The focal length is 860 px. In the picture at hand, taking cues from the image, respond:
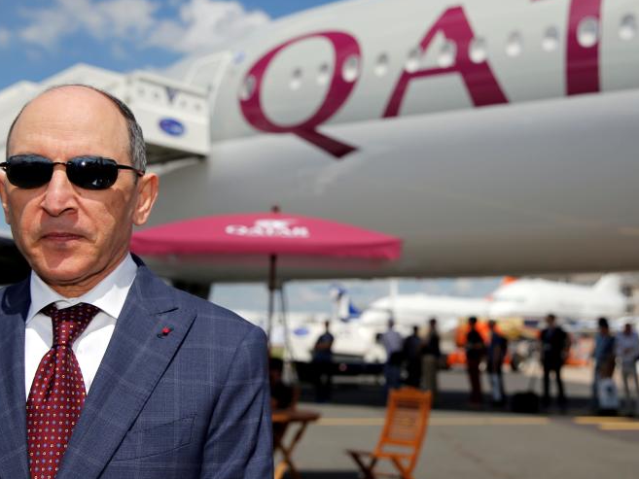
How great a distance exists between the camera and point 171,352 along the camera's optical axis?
1711mm

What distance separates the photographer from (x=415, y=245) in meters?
12.7

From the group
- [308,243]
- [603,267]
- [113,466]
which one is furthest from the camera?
[603,267]

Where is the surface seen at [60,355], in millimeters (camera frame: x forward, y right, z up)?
(1715, -510, -228)

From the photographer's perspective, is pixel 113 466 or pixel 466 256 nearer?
pixel 113 466

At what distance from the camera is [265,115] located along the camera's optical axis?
13246mm

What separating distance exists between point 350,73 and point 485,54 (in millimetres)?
2078

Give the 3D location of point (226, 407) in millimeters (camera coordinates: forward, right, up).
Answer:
(1703, -183, -330)

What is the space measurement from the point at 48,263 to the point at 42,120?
0.92ft

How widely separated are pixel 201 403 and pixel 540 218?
33.8 ft

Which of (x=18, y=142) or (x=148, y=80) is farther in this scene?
(x=148, y=80)

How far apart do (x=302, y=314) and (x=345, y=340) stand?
30613 mm

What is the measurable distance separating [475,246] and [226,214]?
13.8ft

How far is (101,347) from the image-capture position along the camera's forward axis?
176 cm

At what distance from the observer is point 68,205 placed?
1663 mm

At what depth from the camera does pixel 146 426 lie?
5.40ft

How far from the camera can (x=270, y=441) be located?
177 cm

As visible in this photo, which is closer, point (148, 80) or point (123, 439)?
point (123, 439)

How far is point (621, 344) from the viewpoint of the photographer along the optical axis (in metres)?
13.6

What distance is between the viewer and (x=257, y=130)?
43.8ft

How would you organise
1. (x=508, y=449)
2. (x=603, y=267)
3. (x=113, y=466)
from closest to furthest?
(x=113, y=466), (x=508, y=449), (x=603, y=267)

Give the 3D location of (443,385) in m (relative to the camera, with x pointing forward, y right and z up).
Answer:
(22.14, 3.20, -3.74)

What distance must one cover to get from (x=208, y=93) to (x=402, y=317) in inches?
1371
